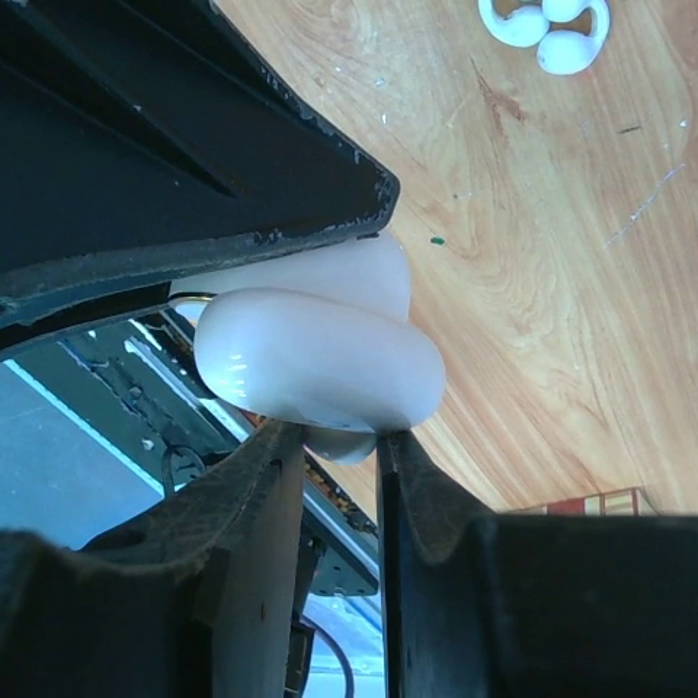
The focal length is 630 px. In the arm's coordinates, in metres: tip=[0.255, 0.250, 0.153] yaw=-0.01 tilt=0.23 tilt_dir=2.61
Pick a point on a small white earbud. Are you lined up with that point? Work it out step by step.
Small white earbud: at (522, 28)
Where the gripper would land: (339, 421)
Offset right in the picture ≈ 0.032 m
Offset up in the picture ≈ 0.051 m
Picture right, in the arm's axes = (cos(yaw), sin(yaw)) = (cos(-0.01), sin(-0.01)) = (1.000, -0.010)
Picture up, in the arm's axes = (-sin(yaw), cos(yaw)) = (0.010, 1.000)
Move = offset right × picture right + offset up × picture up = 0.032 × (1.000, -0.010) + 0.051 × (0.010, 1.000) = (0.033, 0.051) m
Goal = tip + move = (0.255, 0.250) + (0.033, 0.051) = (0.288, 0.301) m
Length of the move = √(0.033² + 0.051²) = 0.061 m
Lined up (within 0.02 m)? 0.061 ≥ 0.02, so no
